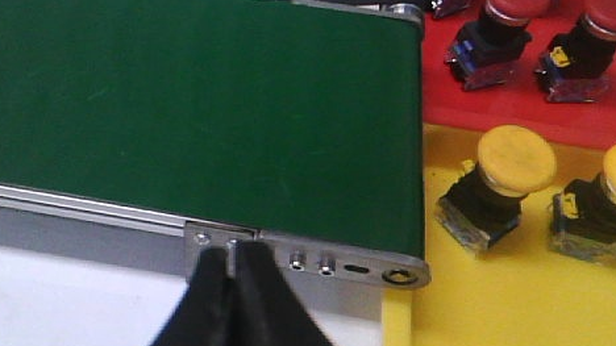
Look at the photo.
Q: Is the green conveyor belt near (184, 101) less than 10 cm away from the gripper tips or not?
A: No.
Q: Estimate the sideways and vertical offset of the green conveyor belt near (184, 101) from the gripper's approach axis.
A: 2.5 cm left, 3.8 cm down.
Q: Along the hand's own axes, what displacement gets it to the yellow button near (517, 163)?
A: 13.8 cm right, 5.9 cm down, 18.5 cm forward.
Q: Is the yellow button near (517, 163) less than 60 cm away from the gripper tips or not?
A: Yes.
